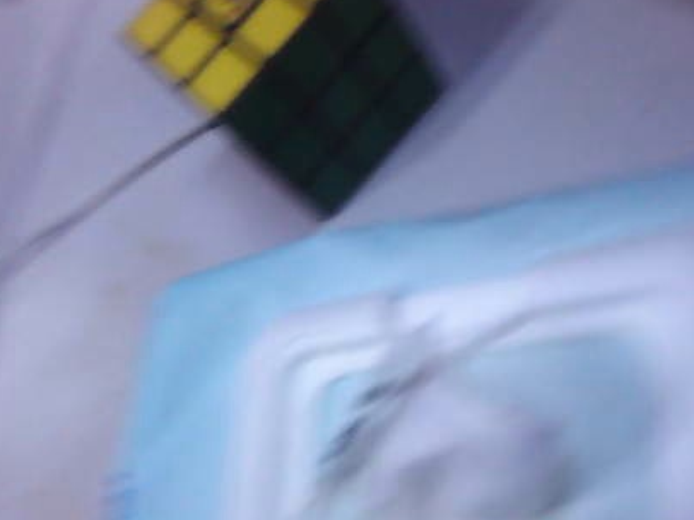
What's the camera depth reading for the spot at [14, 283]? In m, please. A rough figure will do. 0.32
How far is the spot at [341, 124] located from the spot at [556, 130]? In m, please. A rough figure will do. 0.06
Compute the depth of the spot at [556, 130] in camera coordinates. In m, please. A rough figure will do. 0.23
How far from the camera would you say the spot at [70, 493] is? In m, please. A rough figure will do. 0.26
